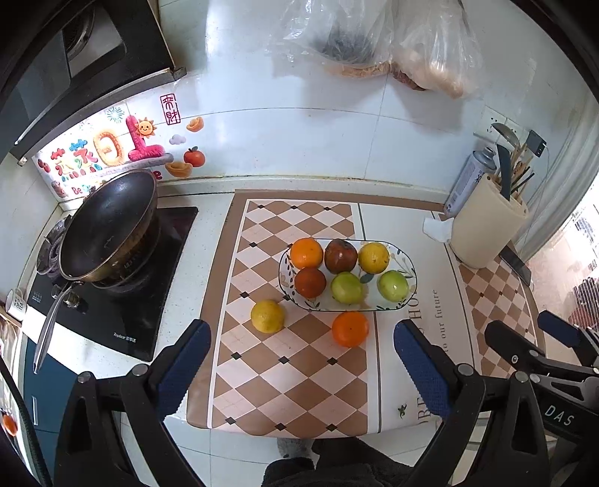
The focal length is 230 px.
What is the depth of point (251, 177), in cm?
57.0
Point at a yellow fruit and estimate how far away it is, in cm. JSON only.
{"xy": [373, 256], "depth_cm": 41.3}
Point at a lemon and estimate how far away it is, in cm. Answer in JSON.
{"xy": [267, 315], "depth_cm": 35.7}
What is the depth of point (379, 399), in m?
0.321
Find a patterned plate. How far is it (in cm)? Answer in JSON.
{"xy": [373, 301], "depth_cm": 41.6}
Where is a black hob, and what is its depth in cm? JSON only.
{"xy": [121, 318], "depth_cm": 37.6}
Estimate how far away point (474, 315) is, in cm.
40.2
